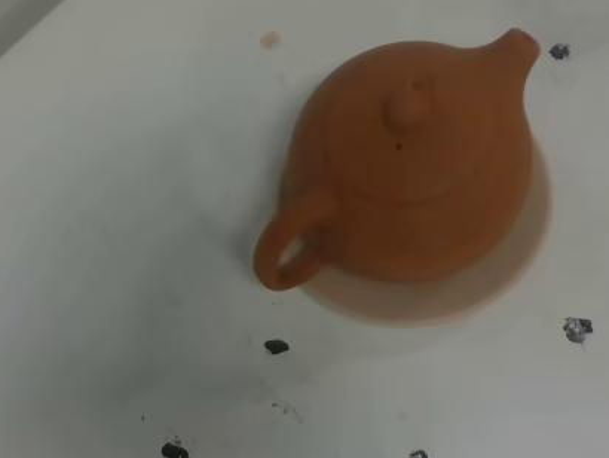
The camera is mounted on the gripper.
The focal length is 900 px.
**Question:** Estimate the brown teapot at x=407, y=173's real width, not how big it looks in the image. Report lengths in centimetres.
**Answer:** 9.1 cm

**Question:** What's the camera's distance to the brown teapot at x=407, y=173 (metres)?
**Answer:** 0.317 m

